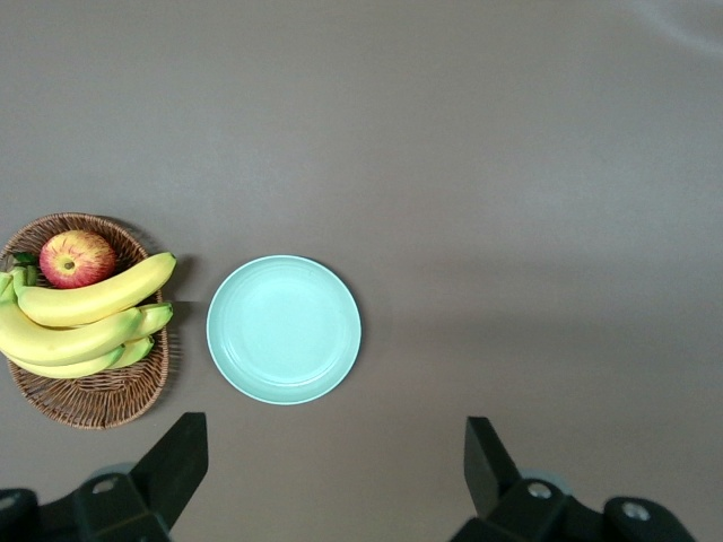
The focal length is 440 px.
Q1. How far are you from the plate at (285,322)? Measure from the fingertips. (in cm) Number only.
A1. 42.8

